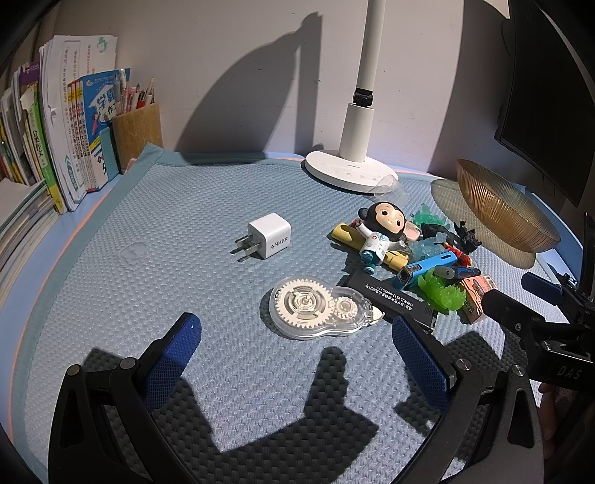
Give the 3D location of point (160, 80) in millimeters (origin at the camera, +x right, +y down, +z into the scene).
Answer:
(-256, -319, 289)

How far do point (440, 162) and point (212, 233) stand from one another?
54.2cm

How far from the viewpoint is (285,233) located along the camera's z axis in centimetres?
19.3

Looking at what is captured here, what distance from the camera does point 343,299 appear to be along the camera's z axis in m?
0.154

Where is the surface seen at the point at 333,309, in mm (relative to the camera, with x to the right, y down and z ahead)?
(25, 41, 149)

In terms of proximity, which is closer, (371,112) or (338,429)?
(338,429)

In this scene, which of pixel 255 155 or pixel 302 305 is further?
pixel 255 155

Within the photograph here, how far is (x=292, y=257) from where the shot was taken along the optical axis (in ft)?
0.658

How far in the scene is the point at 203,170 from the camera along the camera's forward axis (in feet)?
1.028

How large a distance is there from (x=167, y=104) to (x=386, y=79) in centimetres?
42.9

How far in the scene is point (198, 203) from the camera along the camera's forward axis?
24.9 centimetres

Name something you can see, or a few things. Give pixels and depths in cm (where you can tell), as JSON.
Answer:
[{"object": "clear correction-tape dispenser", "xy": [316, 306]}, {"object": "white Anker charger", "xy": [268, 240], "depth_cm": 18.2}]

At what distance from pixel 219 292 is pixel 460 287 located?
21.0cm

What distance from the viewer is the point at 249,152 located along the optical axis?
0.411 m

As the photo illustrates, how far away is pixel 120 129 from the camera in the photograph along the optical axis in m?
0.265

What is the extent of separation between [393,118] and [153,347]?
0.513 m

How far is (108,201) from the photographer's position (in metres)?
0.235

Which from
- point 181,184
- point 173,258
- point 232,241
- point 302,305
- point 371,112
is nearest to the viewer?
point 302,305
